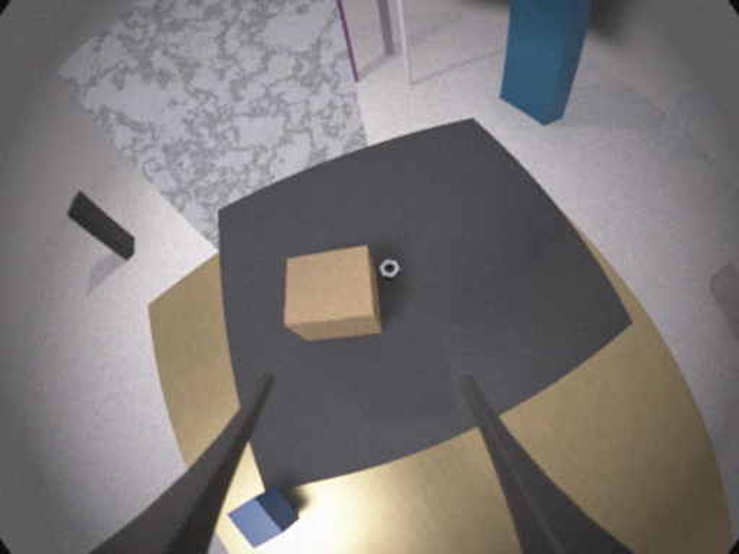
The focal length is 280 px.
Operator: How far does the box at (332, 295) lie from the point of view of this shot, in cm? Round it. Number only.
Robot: 21
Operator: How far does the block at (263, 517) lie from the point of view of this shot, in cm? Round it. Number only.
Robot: 15
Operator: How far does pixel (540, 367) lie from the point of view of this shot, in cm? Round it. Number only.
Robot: 21
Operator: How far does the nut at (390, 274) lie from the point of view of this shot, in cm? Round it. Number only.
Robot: 26
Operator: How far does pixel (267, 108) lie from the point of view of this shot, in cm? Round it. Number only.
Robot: 52
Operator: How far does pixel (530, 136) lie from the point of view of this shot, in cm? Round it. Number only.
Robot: 158
